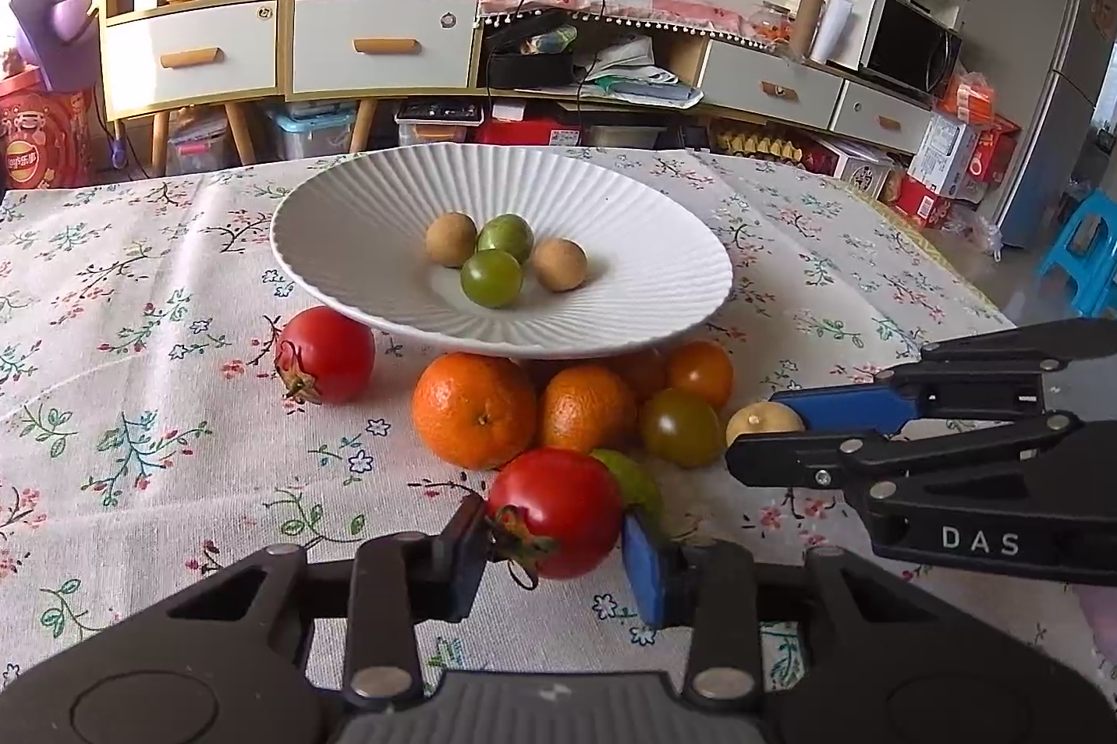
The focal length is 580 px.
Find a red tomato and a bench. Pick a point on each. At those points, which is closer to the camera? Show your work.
Red tomato: at (554, 510), depth ≈ 14.1 cm
Bench: at (143, 471), depth ≈ 17.3 cm
Compare the depths: 14.1 < 17.3
Closer: red tomato
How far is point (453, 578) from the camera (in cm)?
10.1
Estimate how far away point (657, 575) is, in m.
0.103
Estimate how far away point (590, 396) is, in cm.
19.5
